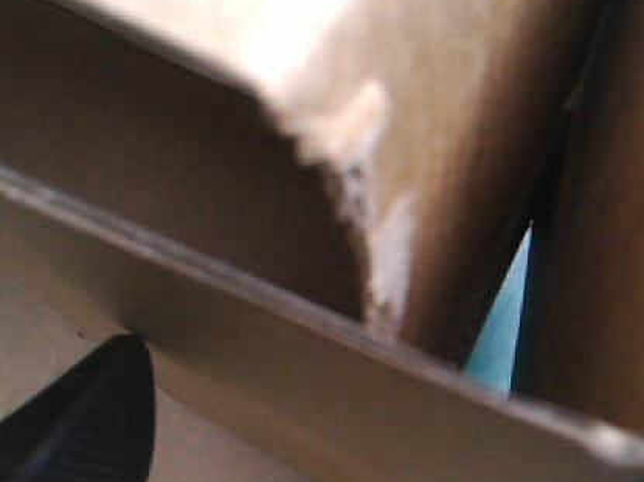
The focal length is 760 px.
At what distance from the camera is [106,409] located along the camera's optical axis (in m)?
0.102

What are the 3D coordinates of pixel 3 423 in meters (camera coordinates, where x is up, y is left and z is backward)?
(-0.021, 0.037, -0.093)

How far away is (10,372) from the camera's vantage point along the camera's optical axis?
28.2 centimetres

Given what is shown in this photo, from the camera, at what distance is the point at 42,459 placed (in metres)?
0.085

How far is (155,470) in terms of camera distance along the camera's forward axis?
262mm

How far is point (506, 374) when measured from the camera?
0.861 ft

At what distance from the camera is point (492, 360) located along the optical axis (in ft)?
0.870

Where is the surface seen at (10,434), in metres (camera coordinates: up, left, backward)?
(-0.022, 0.035, -0.090)

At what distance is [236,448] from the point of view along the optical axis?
10.28 inches

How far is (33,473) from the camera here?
0.083 metres

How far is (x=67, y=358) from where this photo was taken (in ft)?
0.922
